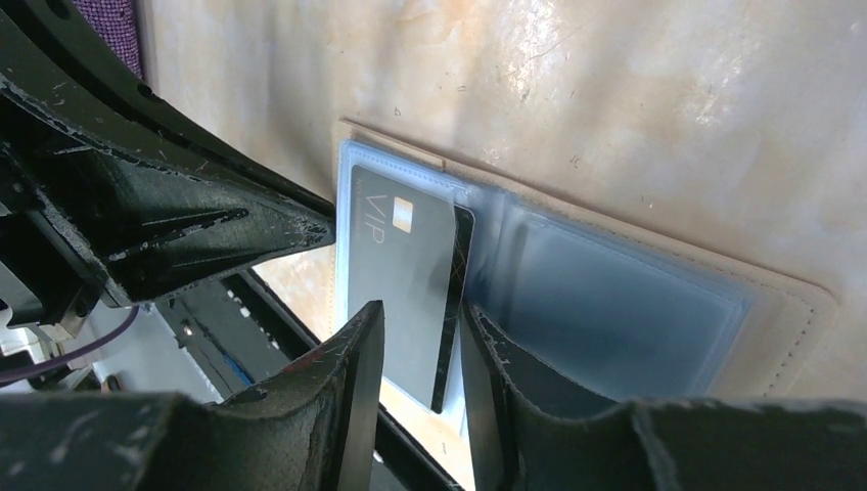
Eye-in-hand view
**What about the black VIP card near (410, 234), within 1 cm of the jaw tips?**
No

